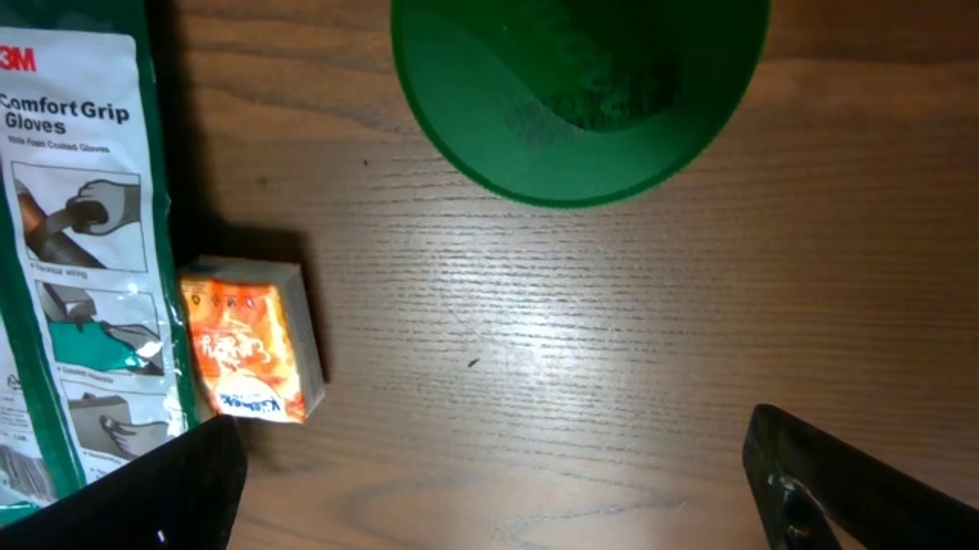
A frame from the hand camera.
### Which way should the barcode be pushed to move it toward the middle of the photo, left or right?
right

### The green lid is not as close as the green packet @ [97, 384] to which side edge of the photo, right or left?
left

### If image x increased to the left instead, would the x of the barcode minus the x of the green lid be negative or positive?
positive

### If y counts upward from the bottom of the image, does min(y of the green lid, y of the green packet @ [97, 384]) equal the y of the green lid?
no

### Picture a shutter sliding up over the image from the bottom. Which gets covered first: the green lid or the barcode?
the barcode

### In a sideways sweep starting at the far left edge of the camera view, does the gripper line up with the green packet @ [97, 384] after or before its current spot?
before

